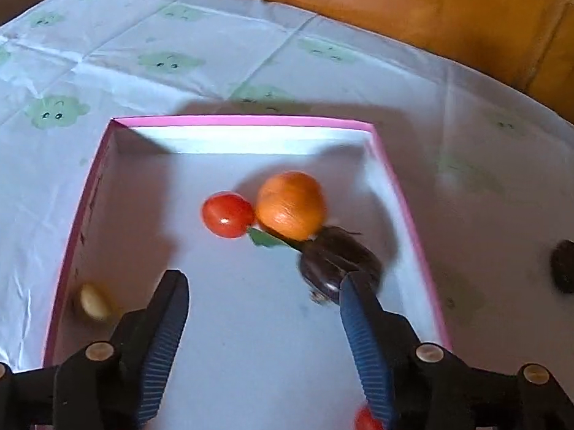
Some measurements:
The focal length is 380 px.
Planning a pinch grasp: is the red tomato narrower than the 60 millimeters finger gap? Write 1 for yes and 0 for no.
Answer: 1
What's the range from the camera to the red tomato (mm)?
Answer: 205
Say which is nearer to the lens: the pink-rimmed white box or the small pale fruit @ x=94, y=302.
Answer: small pale fruit
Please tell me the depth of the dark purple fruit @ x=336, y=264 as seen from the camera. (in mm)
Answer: 177
